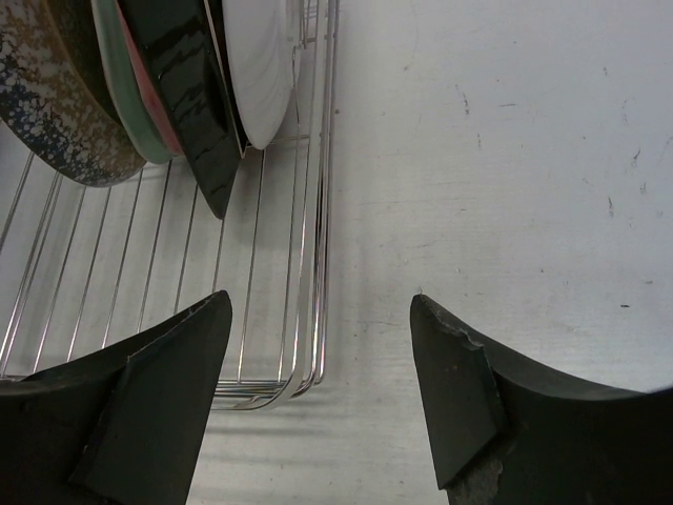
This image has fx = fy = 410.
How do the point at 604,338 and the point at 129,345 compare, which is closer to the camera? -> The point at 129,345
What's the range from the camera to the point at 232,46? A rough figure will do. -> ~21 cm
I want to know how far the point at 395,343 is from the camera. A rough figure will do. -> ~28 cm
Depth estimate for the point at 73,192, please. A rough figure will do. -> ~42 cm
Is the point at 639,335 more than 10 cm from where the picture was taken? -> Yes
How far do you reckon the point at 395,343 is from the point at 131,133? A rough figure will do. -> ~22 cm
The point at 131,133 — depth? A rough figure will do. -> ~27 cm
